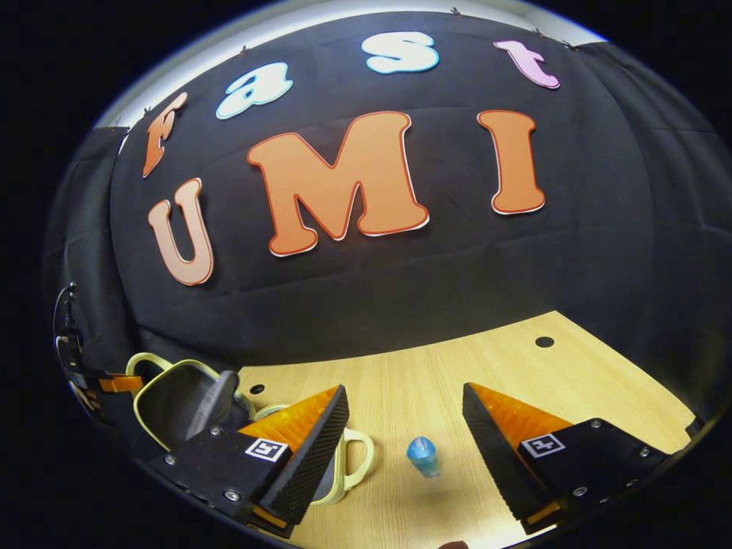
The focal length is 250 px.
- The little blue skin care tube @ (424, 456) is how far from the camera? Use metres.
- ~0.216 m
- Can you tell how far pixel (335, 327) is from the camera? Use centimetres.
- ~62.4 cm
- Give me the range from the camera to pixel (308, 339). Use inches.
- ~25.4 in
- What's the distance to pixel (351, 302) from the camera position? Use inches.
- ~23.2 in
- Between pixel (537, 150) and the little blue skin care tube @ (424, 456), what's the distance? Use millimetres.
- ~712 mm
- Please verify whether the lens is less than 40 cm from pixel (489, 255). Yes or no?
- No
